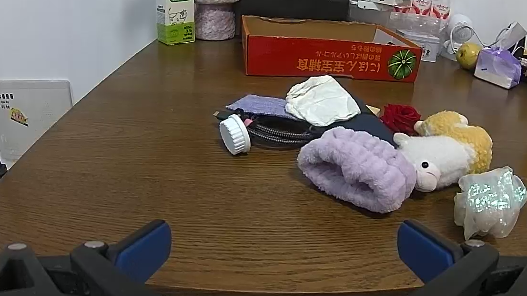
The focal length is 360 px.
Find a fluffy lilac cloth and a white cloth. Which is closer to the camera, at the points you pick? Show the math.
Fluffy lilac cloth: at (359, 169), depth ≈ 27.7 cm
White cloth: at (316, 100), depth ≈ 41.1 cm
Depths: 27.7 < 41.1
Closer to the camera: fluffy lilac cloth
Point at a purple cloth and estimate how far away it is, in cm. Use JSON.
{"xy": [268, 104], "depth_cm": 44.2}
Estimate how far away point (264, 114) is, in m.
0.43
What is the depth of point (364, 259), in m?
0.25
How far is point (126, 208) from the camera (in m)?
0.28
